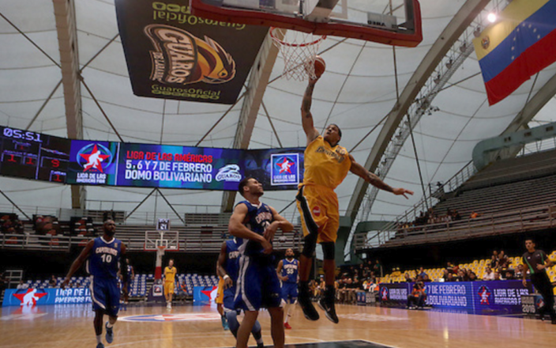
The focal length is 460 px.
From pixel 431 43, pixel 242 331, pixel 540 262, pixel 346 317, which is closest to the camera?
pixel 242 331

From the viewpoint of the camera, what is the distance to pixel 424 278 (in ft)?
54.7

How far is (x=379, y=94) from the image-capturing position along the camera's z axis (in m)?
24.3

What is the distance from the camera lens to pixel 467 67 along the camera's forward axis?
23.4 m

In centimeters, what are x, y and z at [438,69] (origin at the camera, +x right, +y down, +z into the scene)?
(825, -533, 2369)

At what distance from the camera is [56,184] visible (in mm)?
26481

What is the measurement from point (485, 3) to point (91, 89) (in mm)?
18287

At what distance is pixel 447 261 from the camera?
20.3 metres

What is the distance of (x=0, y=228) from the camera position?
22561 mm

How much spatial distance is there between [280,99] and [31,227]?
48.2ft

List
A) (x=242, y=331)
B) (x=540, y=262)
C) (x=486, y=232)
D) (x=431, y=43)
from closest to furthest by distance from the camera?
(x=242, y=331), (x=540, y=262), (x=486, y=232), (x=431, y=43)

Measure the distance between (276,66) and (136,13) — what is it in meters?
9.36

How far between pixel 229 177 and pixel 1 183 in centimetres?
1234

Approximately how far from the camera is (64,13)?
16860 millimetres

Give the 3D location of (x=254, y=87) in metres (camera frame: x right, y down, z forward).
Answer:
(-1.09, -4.04, 21.57)

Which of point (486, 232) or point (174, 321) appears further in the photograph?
point (486, 232)

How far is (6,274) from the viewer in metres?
23.4

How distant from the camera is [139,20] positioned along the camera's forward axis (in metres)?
13.3

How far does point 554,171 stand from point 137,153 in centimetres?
2086

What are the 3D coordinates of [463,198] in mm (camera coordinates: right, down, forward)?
(10141, 1313, 25151)

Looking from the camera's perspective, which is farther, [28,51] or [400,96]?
[400,96]

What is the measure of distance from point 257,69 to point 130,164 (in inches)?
303

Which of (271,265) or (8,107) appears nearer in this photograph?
(271,265)
